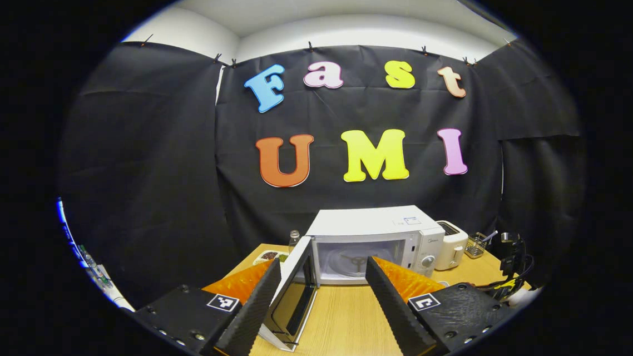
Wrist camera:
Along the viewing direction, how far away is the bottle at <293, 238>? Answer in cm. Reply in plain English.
The camera sees the bottle at <293, 238> at a depth of 55.1 cm.
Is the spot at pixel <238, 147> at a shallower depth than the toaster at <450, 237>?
no
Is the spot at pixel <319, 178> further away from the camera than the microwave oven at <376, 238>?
yes
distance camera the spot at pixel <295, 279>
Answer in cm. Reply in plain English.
Seen from the camera, the spot at pixel <295, 279> lies at a depth of 30.8 cm.
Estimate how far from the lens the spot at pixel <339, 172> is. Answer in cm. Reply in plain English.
The spot at pixel <339, 172> sits 86.9 cm from the camera.
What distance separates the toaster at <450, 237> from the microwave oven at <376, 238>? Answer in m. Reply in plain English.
The estimated distance from the microwave oven at <376, 238> to the toaster at <450, 237> is 0.300 m.
